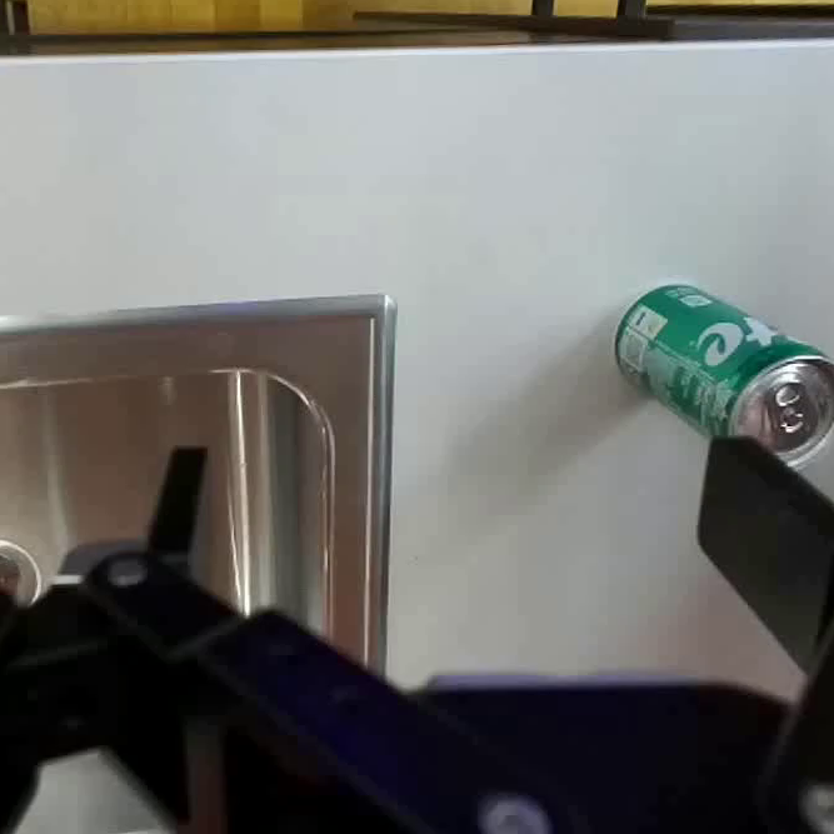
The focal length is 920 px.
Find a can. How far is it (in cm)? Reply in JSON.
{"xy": [747, 380], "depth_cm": 38.0}
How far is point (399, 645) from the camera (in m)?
0.527
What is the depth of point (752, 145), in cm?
44.2
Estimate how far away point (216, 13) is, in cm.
122.5
